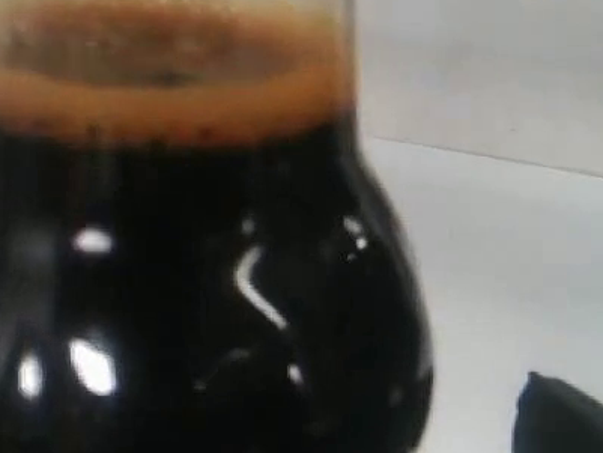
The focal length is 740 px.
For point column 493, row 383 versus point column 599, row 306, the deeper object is point column 599, row 306.
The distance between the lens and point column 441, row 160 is 21.1 inches.
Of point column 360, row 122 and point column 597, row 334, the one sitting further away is point column 360, row 122.
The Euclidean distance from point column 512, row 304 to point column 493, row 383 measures 2.6 inches.
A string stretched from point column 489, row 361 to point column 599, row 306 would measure 3.3 inches.
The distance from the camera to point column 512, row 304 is 14.9 inches.
